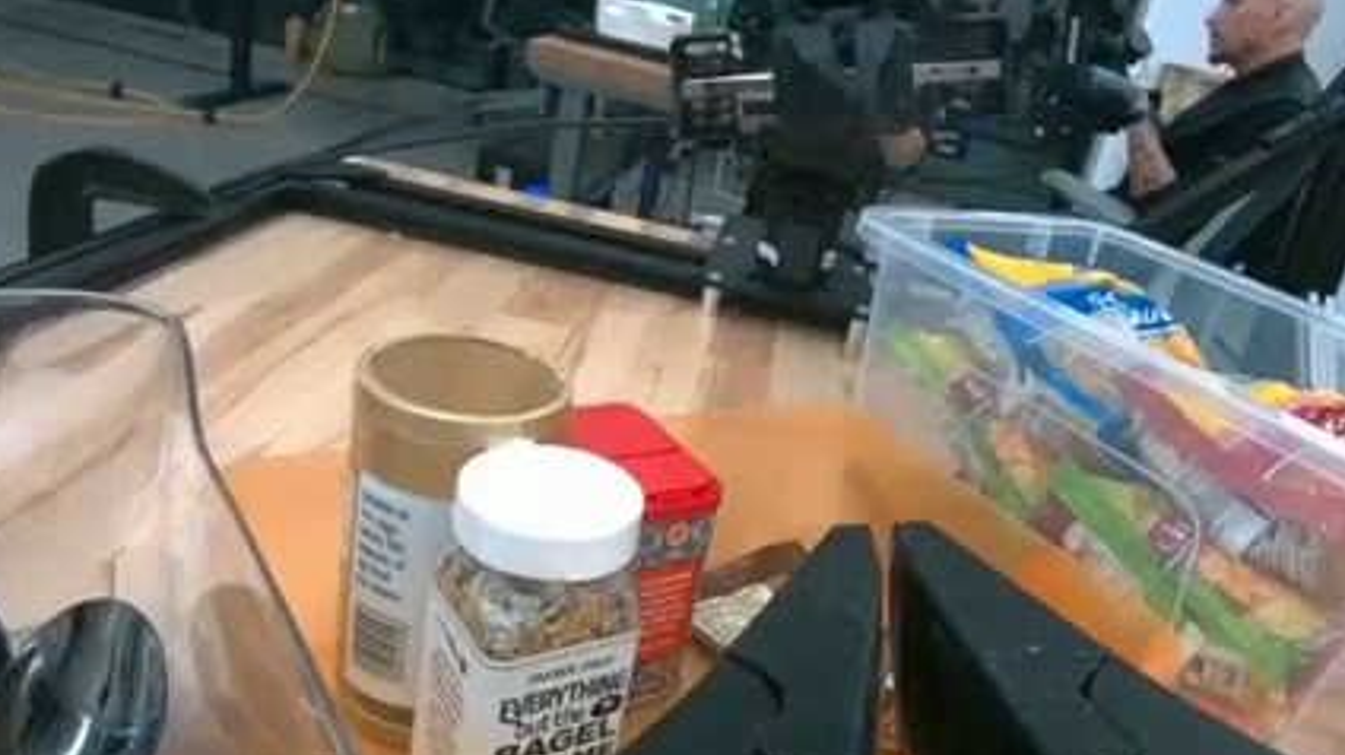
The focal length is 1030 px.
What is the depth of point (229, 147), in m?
3.462
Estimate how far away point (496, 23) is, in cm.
457.1
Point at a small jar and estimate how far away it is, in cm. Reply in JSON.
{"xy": [534, 591], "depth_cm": 23.8}
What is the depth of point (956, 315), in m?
0.404
